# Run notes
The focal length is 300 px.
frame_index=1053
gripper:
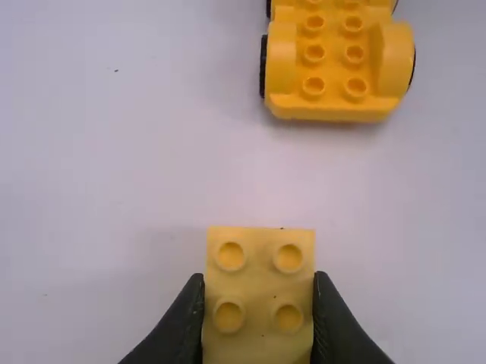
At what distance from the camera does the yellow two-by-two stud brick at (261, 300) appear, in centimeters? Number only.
8.5
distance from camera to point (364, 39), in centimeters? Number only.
12.3
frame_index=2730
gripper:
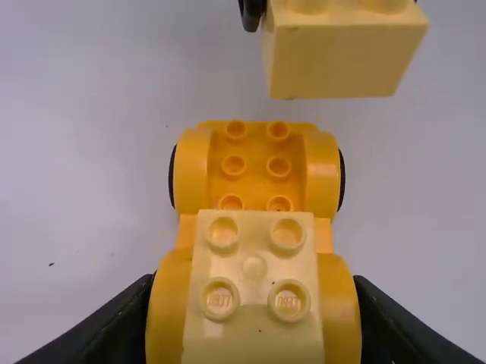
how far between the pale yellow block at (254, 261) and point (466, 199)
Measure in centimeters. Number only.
10.7
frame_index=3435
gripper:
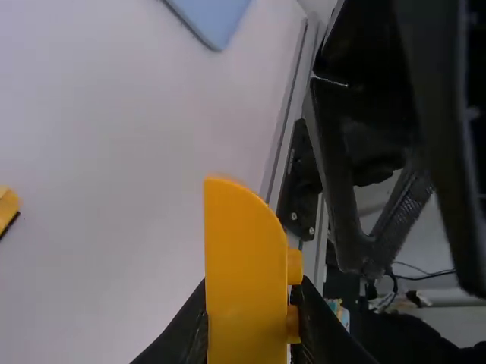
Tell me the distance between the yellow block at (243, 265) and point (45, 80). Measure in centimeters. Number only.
28.9
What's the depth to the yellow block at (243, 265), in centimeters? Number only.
6.7
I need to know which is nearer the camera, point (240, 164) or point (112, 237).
point (112, 237)
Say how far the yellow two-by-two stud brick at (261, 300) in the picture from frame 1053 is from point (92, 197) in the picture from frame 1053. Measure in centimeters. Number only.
9.1
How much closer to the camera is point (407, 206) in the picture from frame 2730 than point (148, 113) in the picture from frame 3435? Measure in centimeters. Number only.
20.9
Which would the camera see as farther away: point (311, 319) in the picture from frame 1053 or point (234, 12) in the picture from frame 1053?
point (234, 12) in the picture from frame 1053
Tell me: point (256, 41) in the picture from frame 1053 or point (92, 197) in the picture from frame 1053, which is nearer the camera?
point (92, 197) in the picture from frame 1053
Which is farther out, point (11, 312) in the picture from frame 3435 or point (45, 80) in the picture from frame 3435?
point (45, 80) in the picture from frame 3435
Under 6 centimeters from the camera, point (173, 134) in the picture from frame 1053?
nope
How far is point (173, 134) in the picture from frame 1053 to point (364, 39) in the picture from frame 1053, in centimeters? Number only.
9.3
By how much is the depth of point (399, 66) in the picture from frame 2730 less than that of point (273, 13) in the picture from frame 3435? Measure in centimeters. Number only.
58.4
